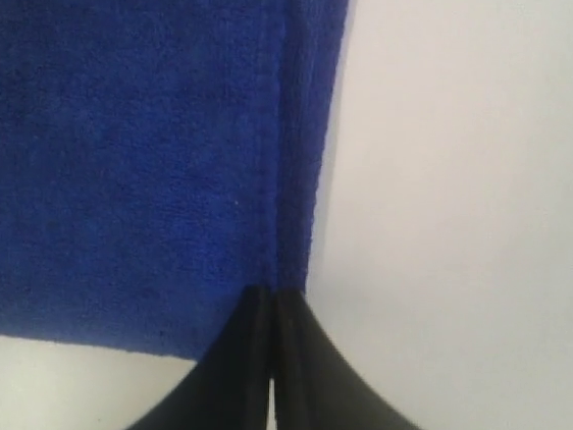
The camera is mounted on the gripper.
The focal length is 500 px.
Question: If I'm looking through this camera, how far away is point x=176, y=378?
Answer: 14.7 centimetres

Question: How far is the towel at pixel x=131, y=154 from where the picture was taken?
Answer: 13.4 centimetres

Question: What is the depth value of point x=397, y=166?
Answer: 13.0 centimetres

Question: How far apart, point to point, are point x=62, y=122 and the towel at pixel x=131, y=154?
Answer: 2.1 centimetres

